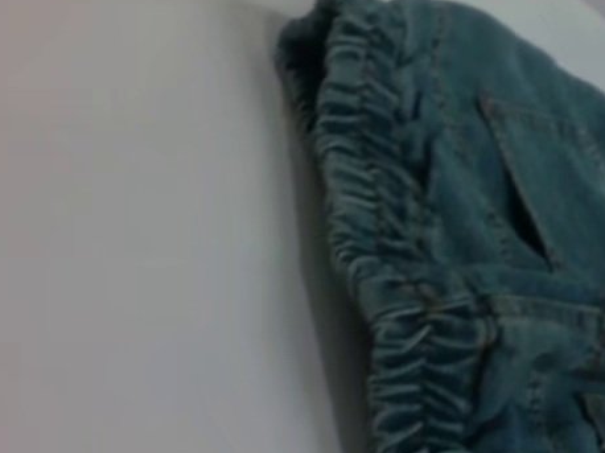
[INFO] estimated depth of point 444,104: 357 mm
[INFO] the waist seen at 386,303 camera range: 250 mm
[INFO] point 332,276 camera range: 276 mm
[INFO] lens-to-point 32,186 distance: 216 mm
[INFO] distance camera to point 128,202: 234 mm
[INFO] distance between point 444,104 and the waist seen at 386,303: 137 mm
